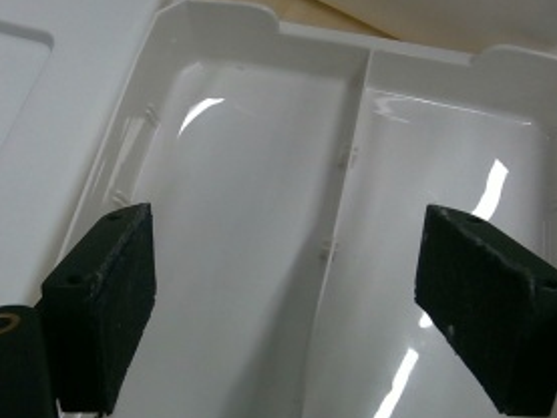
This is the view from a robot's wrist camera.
What's the extra depth of the tray at (x=449, y=95) beyond pixel (x=501, y=342)?
(a) 7.1 cm
(b) 11.2 cm
Answer:
(b) 11.2 cm
Depth of pixel (x=55, y=109) from the viewer?
(a) 15.7 cm
(b) 24.9 cm
(c) 9.9 cm
Answer:
(a) 15.7 cm
What's the distance between the tray at (x=449, y=95) and pixel (x=31, y=87)?
(a) 9.4 cm
(b) 17.2 cm
(c) 5.2 cm
(d) 2.8 cm
Answer:
(b) 17.2 cm
From this vantage point, how far off is pixel (x=521, y=113)?
(a) 30.3 cm
(b) 18.9 cm
(c) 11.8 cm
Answer:
(b) 18.9 cm
